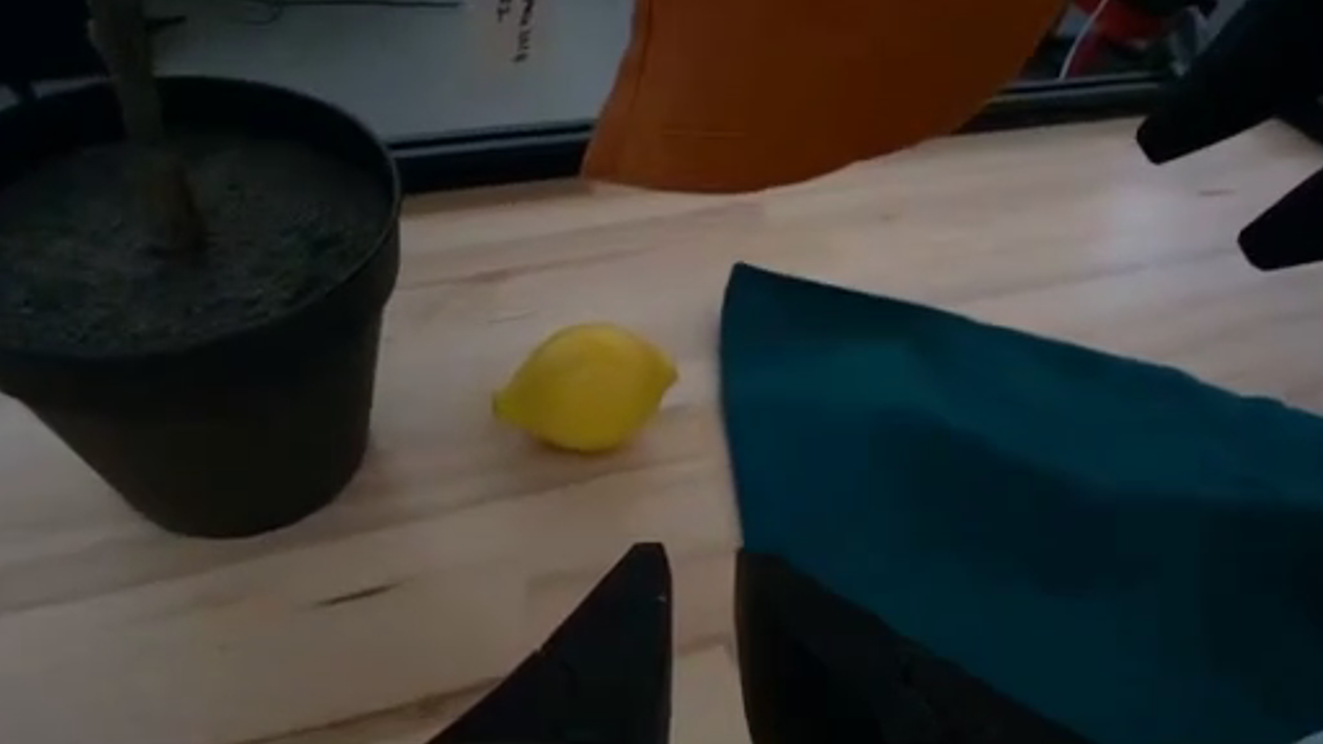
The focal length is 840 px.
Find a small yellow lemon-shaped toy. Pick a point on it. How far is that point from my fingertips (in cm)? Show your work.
Where the fingertips would meet: at (703, 594), depth ≈ 11.0 cm
Small yellow lemon-shaped toy: at (587, 386), depth ≈ 27.8 cm
Forward = object depth - fingertip depth = 27.8 - 11.0 = 16.8 cm
Right of the fingertips ≈ -2.3 cm
Down from the fingertips ≈ -4.0 cm
Straight-line distance = √(forward² + right² + down²) = √(16.8² + (-2.3)² + (-4.0)²) = 17.4 cm
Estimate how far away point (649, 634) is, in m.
0.08
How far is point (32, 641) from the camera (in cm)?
23.1
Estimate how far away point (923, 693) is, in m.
0.07
